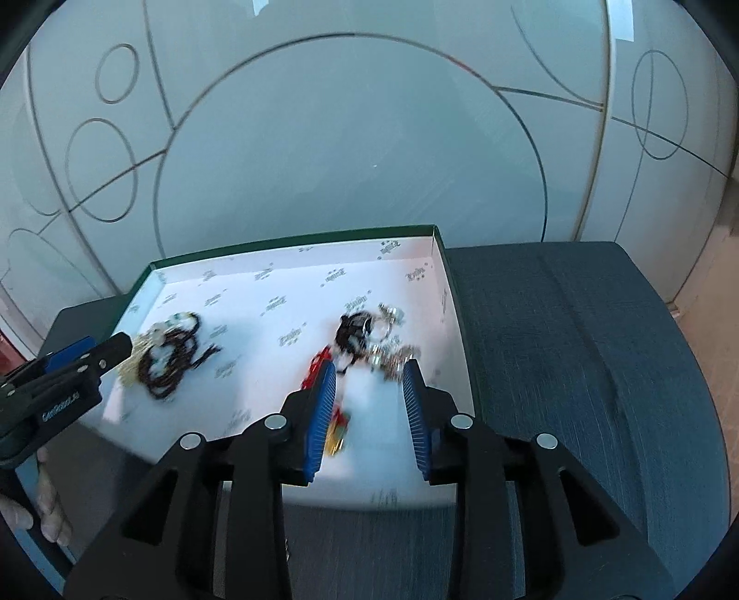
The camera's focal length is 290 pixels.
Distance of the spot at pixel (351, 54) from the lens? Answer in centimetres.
17.2 centimetres
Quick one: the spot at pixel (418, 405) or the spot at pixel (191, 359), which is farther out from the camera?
the spot at pixel (191, 359)
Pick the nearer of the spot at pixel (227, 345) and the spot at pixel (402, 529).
the spot at pixel (402, 529)
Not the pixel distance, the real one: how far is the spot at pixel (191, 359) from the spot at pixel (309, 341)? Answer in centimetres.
10.8 centimetres
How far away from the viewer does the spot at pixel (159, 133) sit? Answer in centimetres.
19.4 centimetres
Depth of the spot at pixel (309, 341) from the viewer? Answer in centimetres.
21.2 centimetres
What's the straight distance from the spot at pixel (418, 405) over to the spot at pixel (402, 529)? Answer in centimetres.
9.5 centimetres
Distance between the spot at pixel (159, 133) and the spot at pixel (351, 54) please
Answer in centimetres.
20.5 centimetres
